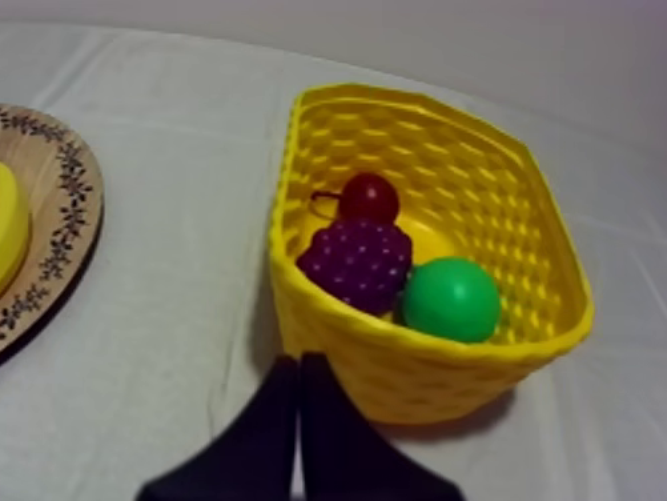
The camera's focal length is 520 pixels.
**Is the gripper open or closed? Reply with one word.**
Closed

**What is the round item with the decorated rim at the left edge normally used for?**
Serving or holding food

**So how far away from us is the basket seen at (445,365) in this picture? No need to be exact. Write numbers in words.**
two hundred twenty-three millimetres

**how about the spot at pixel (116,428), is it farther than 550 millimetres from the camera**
no

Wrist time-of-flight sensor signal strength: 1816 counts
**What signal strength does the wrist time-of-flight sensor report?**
The sensor reports a signal strength of 1816 counts.

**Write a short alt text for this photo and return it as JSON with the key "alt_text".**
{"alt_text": "A yellow basket holding red, purple and green items on a white surface, with part of a patterned plate at the left"}

